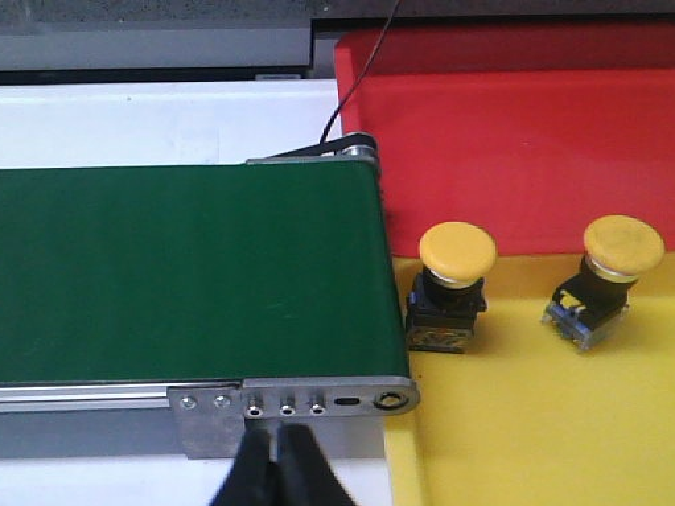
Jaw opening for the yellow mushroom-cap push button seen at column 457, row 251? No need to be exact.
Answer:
Around 4 centimeters
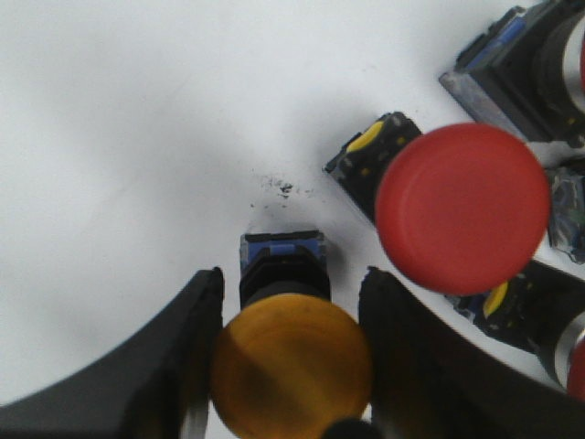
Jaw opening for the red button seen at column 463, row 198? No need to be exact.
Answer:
Around 4 centimeters
